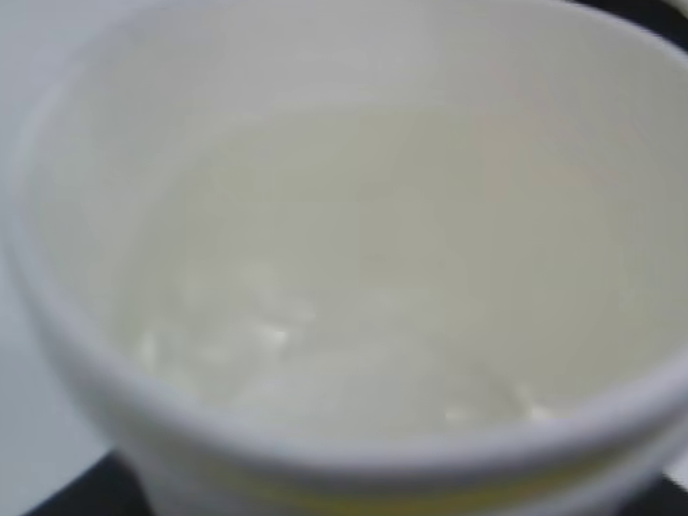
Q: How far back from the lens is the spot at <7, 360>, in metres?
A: Depth: 0.280 metres.
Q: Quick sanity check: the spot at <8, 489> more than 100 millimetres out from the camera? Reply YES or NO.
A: YES
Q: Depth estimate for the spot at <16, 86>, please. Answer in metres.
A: Close to 0.479 metres.
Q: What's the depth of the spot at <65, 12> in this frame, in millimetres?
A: Approximately 591 millimetres.
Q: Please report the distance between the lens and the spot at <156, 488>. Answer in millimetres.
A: Approximately 82 millimetres.
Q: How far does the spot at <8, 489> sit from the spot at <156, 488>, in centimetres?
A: roughly 18.6 centimetres
